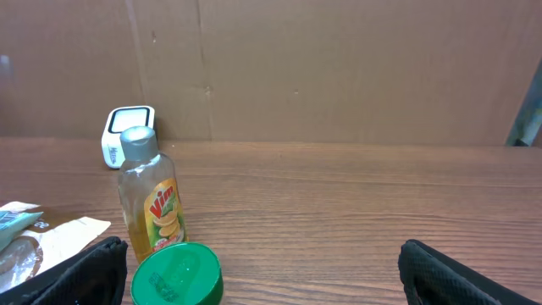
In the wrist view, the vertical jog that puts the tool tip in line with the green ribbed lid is 10.1 centimeters down.
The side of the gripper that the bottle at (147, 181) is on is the left.
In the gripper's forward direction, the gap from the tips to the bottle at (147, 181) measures 15.3 centimeters.
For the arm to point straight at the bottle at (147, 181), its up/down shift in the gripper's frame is 6.4 centimeters down.
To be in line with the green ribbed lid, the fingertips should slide 6.9 centimeters left.
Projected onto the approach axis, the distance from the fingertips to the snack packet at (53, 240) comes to 19.6 centimeters.
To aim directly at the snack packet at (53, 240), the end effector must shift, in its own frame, down.
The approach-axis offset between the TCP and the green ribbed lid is 7.6 centimeters.
